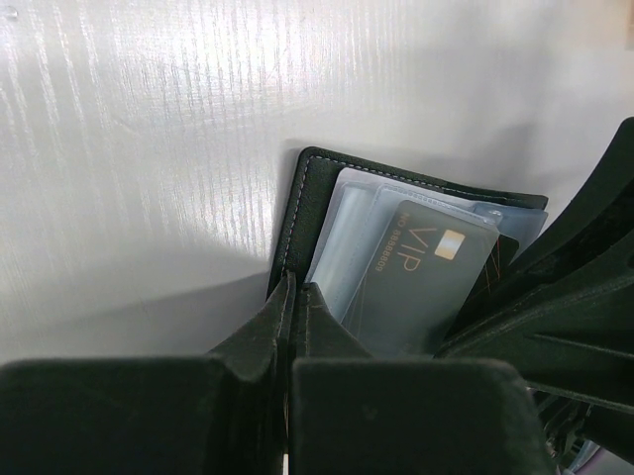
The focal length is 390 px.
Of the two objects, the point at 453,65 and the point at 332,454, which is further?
the point at 453,65

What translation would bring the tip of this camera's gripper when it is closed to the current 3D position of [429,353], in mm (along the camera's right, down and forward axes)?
(51, 27, 8)

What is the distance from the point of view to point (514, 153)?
0.722ft

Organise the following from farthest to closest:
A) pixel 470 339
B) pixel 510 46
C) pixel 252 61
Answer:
pixel 510 46, pixel 470 339, pixel 252 61

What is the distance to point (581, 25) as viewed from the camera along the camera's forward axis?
0.228m

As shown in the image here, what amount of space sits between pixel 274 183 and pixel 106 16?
6.7 cm

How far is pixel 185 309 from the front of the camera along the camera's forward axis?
131 millimetres

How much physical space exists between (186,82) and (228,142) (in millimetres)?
21

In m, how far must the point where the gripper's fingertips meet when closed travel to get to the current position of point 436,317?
0.053

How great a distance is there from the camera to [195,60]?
114 mm

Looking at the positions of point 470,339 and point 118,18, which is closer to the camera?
point 118,18

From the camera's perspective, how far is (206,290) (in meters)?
0.134

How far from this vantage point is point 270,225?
0.465 ft

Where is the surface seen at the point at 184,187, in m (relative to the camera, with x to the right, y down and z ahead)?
(-0.042, -0.017, 0.121)

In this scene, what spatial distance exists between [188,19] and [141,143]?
1.51 inches

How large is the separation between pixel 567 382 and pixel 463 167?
0.349ft

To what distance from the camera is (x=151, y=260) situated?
0.121 m

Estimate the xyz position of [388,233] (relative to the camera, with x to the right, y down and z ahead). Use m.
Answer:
(0.025, -0.003, 0.140)

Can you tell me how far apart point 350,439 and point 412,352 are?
0.440 feet

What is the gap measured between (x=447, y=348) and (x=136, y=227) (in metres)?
0.119

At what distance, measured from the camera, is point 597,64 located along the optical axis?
9.87 inches

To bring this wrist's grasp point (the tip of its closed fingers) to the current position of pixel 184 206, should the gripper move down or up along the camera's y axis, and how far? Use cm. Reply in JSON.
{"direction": "up", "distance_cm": 3.0}

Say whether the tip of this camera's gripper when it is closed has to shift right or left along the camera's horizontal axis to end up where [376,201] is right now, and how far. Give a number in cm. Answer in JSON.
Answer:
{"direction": "right", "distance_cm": 2.7}

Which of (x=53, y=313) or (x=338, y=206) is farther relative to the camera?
(x=338, y=206)

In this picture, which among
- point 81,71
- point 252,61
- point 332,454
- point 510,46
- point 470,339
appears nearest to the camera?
point 332,454

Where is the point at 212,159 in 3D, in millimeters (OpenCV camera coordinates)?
(-34, -26, 124)

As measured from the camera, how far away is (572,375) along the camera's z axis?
14.9 cm
